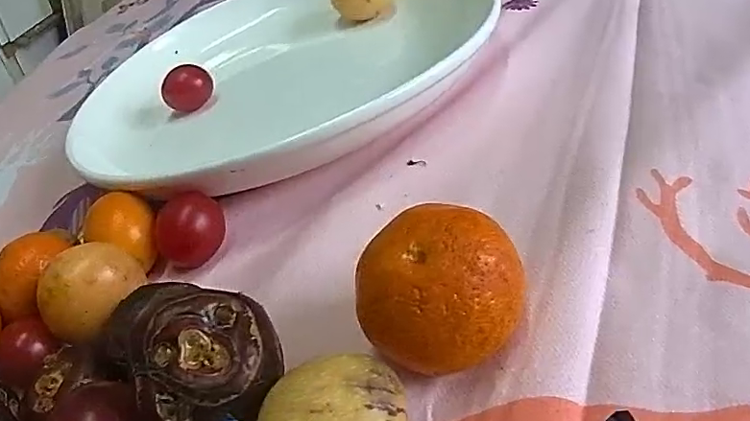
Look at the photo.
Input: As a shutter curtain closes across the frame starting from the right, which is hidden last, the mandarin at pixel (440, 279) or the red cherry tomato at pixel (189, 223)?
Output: The red cherry tomato.
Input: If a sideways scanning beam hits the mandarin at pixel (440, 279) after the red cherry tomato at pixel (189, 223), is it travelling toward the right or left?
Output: Right.
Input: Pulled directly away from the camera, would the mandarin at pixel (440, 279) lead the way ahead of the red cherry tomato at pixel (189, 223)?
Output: No.
